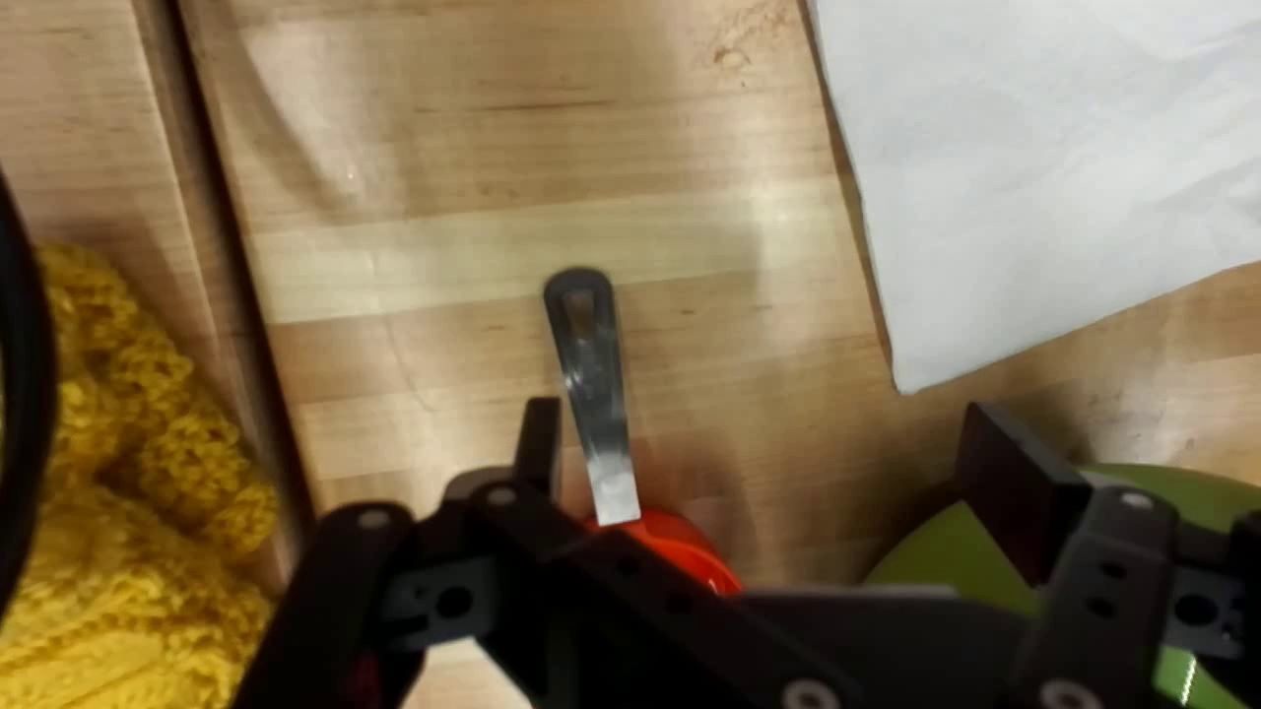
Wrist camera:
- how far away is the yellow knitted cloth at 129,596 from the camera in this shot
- 17.0cm
